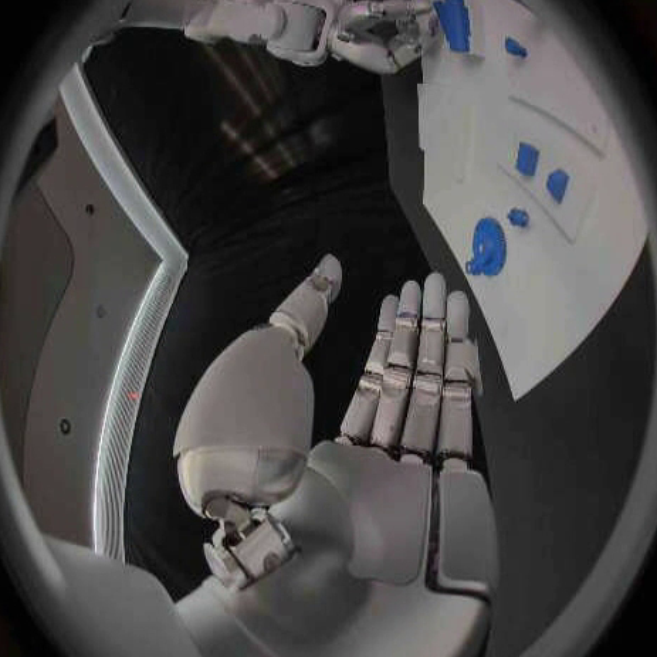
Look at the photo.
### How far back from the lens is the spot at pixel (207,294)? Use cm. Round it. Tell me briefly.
I'd say 119 cm.

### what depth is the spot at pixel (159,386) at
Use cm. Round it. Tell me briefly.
It's 108 cm away.

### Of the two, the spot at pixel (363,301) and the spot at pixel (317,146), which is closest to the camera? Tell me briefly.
the spot at pixel (363,301)

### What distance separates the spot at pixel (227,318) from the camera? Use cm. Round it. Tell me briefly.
It's roughly 101 cm from the lens.

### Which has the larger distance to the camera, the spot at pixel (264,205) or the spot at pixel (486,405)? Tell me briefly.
My answer is the spot at pixel (264,205).

